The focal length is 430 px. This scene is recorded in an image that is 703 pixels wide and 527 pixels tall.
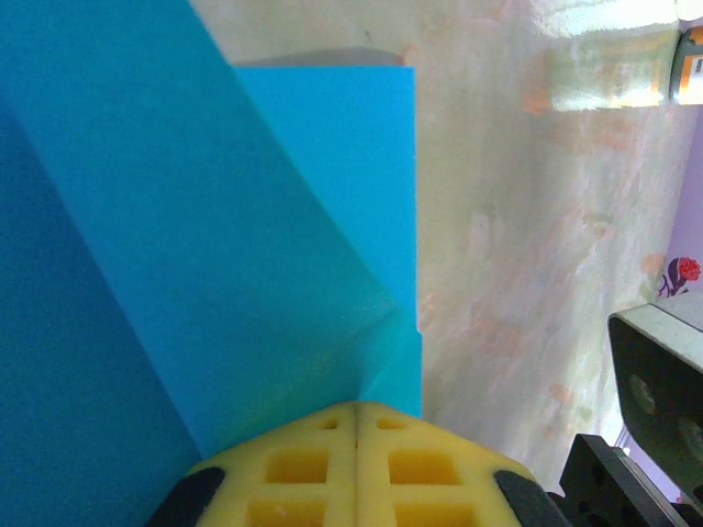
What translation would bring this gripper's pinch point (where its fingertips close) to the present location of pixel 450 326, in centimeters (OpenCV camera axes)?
(2.8, -1.1, 3.2)

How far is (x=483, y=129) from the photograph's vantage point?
0.390 feet

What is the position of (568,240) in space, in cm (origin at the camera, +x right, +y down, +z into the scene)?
(10.1, -1.0, 20.0)

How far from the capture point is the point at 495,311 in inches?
5.94

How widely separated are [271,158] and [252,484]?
0.155 ft

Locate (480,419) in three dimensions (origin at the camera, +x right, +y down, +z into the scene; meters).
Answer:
(0.048, 0.058, 0.160)

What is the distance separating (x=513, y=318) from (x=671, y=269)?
0.53 meters

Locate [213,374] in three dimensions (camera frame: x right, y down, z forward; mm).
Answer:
(-21, 17, 65)

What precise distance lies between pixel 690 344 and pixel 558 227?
97 millimetres

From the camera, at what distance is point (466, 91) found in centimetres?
10.8

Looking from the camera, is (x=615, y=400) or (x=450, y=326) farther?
(x=615, y=400)

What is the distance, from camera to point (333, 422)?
81mm

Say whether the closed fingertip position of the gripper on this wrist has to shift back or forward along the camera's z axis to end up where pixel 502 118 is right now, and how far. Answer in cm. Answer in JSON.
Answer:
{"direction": "forward", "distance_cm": 3.1}

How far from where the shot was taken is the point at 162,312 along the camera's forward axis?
0.190 feet

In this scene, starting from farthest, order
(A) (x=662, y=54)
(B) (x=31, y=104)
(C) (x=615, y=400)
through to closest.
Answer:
(C) (x=615, y=400) → (A) (x=662, y=54) → (B) (x=31, y=104)

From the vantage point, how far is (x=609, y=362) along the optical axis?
35.7 centimetres

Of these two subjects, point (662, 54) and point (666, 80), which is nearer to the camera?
point (662, 54)

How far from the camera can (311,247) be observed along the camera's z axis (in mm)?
74

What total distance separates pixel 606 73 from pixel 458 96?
13.4 cm

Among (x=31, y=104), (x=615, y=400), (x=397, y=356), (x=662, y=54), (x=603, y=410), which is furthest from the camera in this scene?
(x=615, y=400)

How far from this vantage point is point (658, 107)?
11.84 inches

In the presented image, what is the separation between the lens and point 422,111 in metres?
0.10

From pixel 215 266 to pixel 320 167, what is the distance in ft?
0.08

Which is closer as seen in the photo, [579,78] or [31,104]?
[31,104]

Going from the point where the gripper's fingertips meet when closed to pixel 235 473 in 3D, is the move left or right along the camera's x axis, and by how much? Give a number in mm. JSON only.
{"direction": "left", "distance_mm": 18}

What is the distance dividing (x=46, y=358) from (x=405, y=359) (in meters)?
0.07

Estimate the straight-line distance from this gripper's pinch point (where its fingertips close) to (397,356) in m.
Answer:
0.01
